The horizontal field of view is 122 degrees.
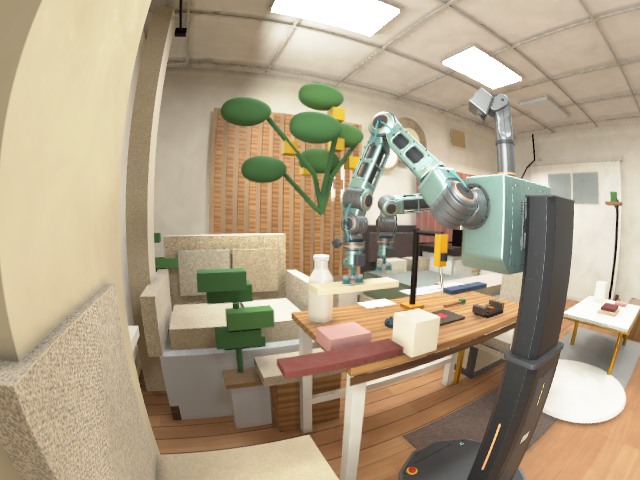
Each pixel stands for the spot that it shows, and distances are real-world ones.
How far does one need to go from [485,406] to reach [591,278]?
383.9cm

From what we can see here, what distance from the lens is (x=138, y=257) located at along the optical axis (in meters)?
1.672

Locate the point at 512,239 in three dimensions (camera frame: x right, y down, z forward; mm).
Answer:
(515, -1, 693)

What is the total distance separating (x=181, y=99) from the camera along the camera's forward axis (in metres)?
2.778

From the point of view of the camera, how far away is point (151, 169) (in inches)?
69.36

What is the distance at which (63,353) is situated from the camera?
12.12 inches

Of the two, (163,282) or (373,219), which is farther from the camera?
(373,219)

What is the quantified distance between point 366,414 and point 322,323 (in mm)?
886

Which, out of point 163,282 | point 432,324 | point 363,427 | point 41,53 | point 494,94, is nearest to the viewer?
point 41,53

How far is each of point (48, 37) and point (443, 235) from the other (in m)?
1.553

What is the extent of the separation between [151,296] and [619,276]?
233.52 inches

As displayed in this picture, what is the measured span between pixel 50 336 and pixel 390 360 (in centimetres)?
101.6

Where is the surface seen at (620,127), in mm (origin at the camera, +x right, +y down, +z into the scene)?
(4820, -1804, 2842)

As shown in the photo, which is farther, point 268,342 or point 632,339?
point 632,339

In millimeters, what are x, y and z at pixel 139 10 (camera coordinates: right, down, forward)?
(-558, -710, 618)

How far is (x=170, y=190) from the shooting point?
2.842m

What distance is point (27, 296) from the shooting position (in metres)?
0.259

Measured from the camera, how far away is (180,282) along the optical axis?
7.523 feet

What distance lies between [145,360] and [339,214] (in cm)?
256.2

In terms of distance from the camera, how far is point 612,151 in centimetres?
306.7

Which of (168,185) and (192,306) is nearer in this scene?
(192,306)

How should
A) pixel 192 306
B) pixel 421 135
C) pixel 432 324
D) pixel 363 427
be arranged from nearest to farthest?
1. pixel 432 324
2. pixel 363 427
3. pixel 192 306
4. pixel 421 135

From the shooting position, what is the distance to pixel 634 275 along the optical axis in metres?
2.809
